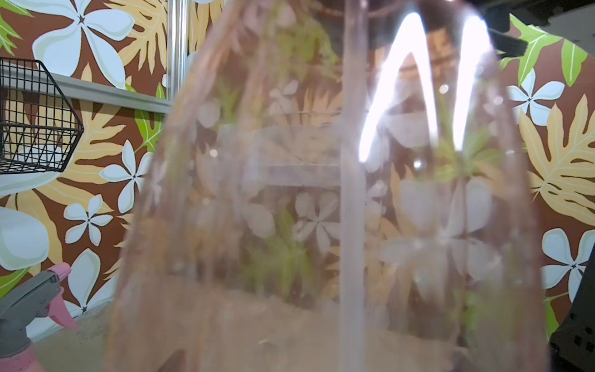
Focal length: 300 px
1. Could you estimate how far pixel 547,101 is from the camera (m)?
0.53 m
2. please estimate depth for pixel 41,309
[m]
0.28 m
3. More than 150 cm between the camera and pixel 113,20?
nope
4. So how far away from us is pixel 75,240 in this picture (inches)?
24 in
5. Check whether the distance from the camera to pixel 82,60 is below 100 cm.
yep
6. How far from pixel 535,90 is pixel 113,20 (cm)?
80 cm
